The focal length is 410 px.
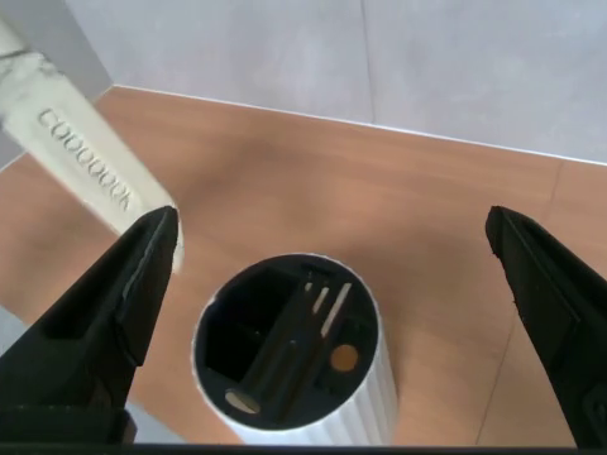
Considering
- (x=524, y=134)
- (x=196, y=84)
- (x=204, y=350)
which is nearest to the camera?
(x=204, y=350)

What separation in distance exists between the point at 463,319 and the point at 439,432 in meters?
0.133

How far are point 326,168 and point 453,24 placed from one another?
0.944 feet

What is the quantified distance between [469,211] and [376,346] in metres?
0.367

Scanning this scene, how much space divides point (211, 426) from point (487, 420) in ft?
0.970

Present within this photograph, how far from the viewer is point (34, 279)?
0.699 meters

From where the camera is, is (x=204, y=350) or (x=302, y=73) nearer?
(x=204, y=350)

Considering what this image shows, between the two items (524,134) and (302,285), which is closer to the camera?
(302,285)

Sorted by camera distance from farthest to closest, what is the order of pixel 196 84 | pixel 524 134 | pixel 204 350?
pixel 196 84 > pixel 524 134 > pixel 204 350

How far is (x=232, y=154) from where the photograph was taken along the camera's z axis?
802 millimetres

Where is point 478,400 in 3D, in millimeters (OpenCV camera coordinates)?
(183, 180, 427)

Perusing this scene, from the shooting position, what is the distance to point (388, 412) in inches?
14.48

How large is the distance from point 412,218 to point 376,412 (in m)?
0.344

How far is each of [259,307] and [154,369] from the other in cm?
27.1

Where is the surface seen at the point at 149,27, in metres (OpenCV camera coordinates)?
(-0.323, -0.422, 0.864)

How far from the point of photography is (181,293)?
1.979 feet

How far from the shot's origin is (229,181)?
750mm

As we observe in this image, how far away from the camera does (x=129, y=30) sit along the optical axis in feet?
2.971

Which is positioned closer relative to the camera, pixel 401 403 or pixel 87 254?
pixel 401 403

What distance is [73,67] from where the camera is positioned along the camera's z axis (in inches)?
39.86

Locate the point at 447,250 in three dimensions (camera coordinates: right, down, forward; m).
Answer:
(0.193, 0.031, 0.552)

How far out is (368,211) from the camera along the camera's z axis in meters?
0.631

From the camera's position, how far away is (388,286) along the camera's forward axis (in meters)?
0.537
